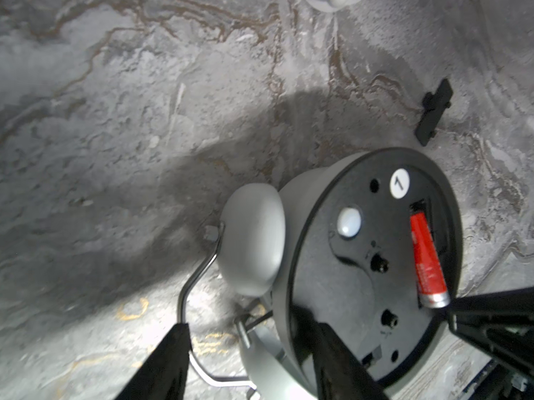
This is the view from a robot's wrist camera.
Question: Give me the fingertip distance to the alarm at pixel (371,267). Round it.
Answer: 6 cm

